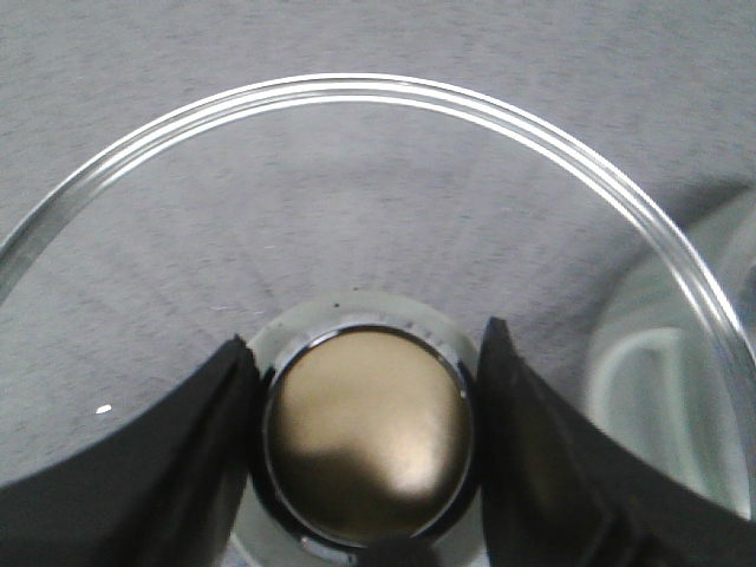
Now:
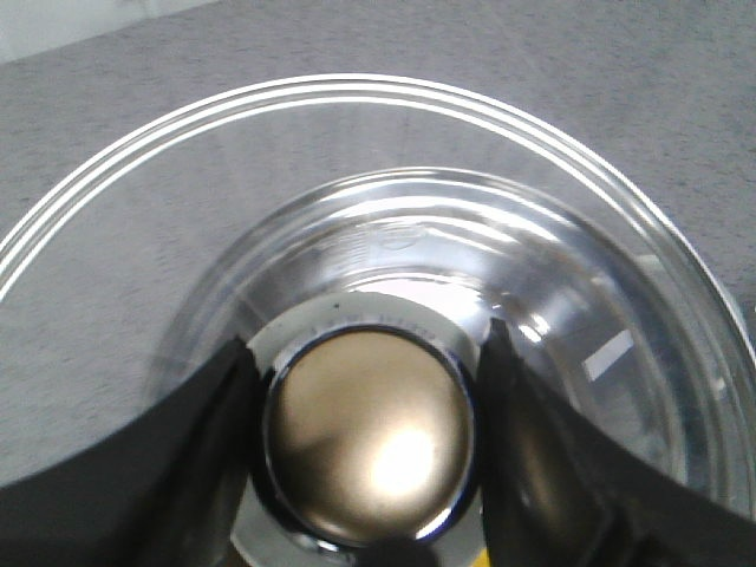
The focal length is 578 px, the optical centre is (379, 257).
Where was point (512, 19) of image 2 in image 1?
out of view
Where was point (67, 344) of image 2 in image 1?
[465, 204]
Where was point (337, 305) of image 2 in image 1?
moved
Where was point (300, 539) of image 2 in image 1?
moved
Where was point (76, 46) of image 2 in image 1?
out of view
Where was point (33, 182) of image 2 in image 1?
[457, 39]
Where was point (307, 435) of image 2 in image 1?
moved
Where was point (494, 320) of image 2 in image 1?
moved
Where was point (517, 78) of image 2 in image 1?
out of view
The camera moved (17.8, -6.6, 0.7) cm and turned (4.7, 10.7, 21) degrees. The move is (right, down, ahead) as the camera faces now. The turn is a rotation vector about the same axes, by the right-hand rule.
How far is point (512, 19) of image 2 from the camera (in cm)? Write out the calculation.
Same point in image 1: out of view, so can't triangulate
Depth by eye: about 52.2 cm
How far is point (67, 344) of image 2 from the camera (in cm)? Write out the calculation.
Same point in image 1: (465, 204)
Lens distortion: small
With the camera's turn undone = (465, 204) rotated by (-4.7, -10.7, -21) degrees = (343, 243)
Parallax in x = 343 - 67 = 276 px
Pixels from centre = 343 - 379 = -36 px
Depth = (focal length * move right - pixels from centre * move ahead) / parallax = (578 * 17.8 - (-36) * 0.7) / 276 = (10288.4 - (-25.2)) / 276 = 10313.6 / 276 = 37.4 cm
